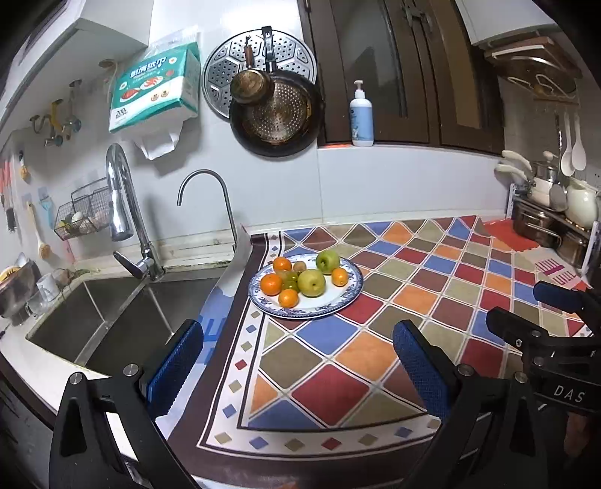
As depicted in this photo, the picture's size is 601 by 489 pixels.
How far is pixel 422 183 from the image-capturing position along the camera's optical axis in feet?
1.89

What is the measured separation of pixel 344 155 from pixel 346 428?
0.57 metres

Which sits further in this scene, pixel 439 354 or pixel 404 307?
pixel 404 307

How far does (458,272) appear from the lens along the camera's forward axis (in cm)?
41.3

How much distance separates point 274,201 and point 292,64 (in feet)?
1.23

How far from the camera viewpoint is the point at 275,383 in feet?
0.84

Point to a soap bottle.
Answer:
[361,120]

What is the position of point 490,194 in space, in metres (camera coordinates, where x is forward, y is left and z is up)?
(0.578, -0.674, 0.213)

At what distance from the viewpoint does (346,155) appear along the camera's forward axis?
0.54 m

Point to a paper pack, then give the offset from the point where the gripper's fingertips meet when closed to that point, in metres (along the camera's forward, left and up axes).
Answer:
[154,90], offset (0.218, 0.328, 0.412)

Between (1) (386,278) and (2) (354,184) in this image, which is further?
(2) (354,184)

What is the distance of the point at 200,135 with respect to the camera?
19.98 inches

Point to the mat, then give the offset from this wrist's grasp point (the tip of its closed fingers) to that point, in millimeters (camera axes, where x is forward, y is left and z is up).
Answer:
(413,301), offset (231, -202, -45)

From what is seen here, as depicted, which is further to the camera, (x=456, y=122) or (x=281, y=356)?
(x=456, y=122)

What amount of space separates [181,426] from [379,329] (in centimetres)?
30.4

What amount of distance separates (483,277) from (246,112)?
2.119 feet

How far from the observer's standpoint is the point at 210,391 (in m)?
0.25

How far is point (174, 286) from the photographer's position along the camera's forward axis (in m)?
0.53

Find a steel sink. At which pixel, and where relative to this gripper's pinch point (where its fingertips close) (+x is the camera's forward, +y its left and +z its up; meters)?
[112,323], offset (0.268, 0.438, -0.125)

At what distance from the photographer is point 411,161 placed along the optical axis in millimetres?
547

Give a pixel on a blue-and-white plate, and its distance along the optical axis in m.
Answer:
(349, 296), 0.378 m

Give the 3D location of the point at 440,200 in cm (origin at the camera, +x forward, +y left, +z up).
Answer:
(59.5, -43.7, 16.8)
